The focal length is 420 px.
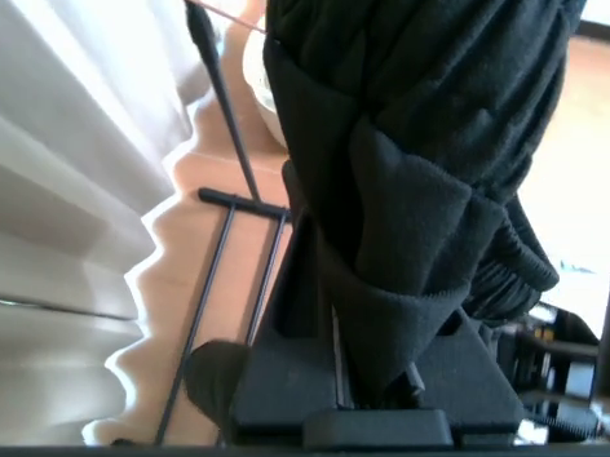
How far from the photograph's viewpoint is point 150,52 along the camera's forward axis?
1051 millimetres

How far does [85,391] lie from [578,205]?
1414mm

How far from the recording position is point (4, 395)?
78.4 centimetres

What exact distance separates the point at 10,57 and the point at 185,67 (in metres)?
0.674

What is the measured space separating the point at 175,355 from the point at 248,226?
437 mm

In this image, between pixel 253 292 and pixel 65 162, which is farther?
pixel 253 292

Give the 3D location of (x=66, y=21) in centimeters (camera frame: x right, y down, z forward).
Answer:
(-44.9, -39.2, 80.7)

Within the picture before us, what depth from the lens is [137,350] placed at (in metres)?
1.235

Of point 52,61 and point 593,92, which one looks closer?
point 52,61

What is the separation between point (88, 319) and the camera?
0.943 meters

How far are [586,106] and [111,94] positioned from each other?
1.360 meters

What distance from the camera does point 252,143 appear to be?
140.7 centimetres

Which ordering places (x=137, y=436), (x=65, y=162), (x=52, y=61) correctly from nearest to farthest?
(x=52, y=61) → (x=65, y=162) → (x=137, y=436)

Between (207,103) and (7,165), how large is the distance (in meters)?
0.871

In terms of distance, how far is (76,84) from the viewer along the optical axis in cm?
78.5

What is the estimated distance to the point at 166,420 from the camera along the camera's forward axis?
1.176 m

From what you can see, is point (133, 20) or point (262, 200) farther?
point (262, 200)

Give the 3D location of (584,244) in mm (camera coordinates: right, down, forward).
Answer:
(790, 46, 1159)

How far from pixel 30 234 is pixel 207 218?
58.1 centimetres

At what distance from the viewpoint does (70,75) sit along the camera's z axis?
76.2cm

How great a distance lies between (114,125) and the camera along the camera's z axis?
93.4 centimetres

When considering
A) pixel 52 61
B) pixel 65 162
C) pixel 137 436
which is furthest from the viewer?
pixel 137 436

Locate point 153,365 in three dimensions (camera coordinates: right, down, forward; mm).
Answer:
(-433, 395, 1223)
